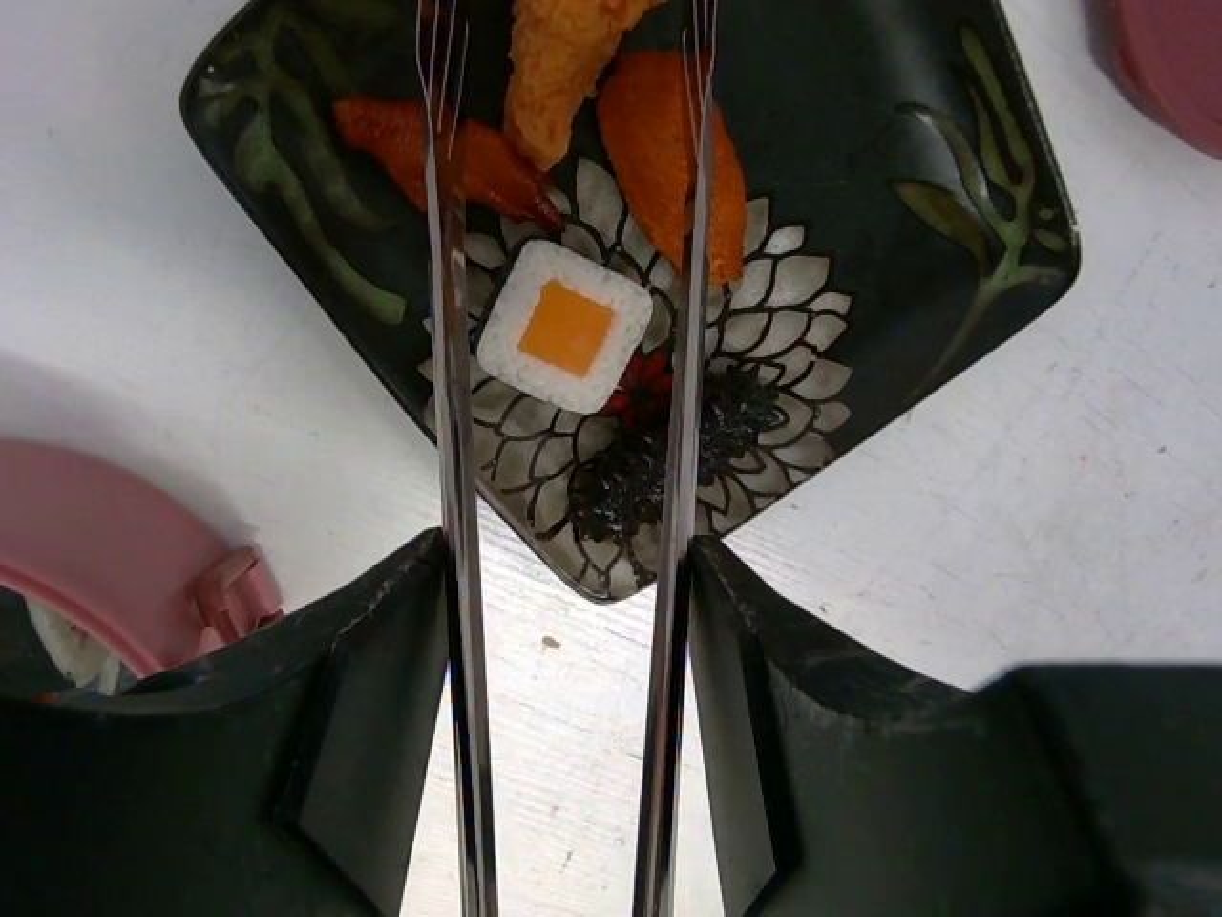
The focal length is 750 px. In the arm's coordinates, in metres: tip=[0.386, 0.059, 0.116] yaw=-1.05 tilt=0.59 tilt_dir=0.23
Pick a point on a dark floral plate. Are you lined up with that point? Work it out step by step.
Dark floral plate: at (919, 209)
Going straight down, the gripper lands at: (528, 433)
Gap right in the picture: about 0.122 m
Gap up in the picture: about 0.065 m
Picture right, in the arm's axes = (cos(yaw), sin(yaw)) = (cos(-1.05), sin(-1.05)) = (0.498, -0.867)
Picture up, in the arm's axes = (-sin(yaw), cos(yaw)) = (0.867, 0.498)
Move = gap right * picture right + gap up * picture up = 0.122 * (0.498, -0.867) + 0.065 * (0.867, 0.498) = (0.117, -0.073) m
Goal = tip + move = (0.386, 0.059) + (0.117, -0.073) = (0.503, -0.014) m
Distance to move = sqrt(0.117^2 + (-0.073)^2) = 0.138 m
Lined up (within 0.02 m)? 0.138 >= 0.02, so no
